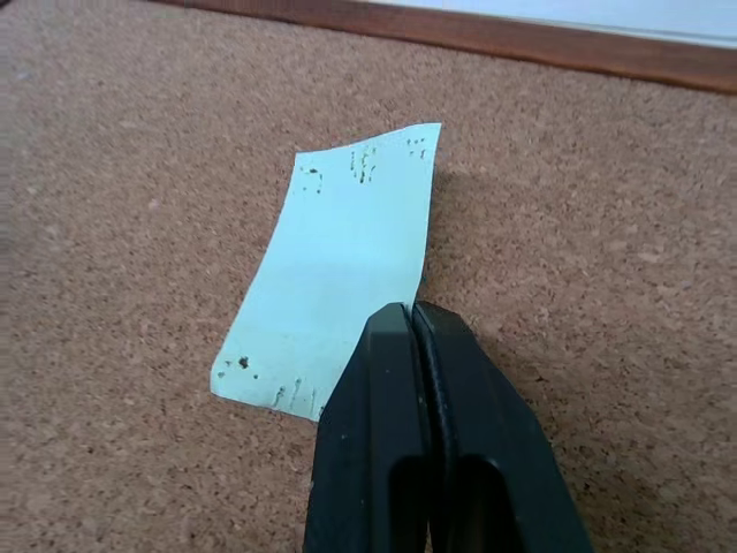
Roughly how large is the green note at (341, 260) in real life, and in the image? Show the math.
Physical size ≈ 8.0 cm
Endpoints: (282, 410), (393, 132)
Apparent size = √((393 − 282)² + (410 − 132)²) = 299 px
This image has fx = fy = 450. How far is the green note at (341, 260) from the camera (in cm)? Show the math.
Depth = focal length × physical size / apparent size = 450 × 8.0 / 299 = 12.0 cm
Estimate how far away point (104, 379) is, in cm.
11.6
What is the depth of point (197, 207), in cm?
13.9
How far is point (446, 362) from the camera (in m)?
0.075
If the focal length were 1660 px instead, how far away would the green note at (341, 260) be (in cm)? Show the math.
Depth = focal length × physical size / apparent size = 1660 × 8.0 / 299 = 44.4 cm
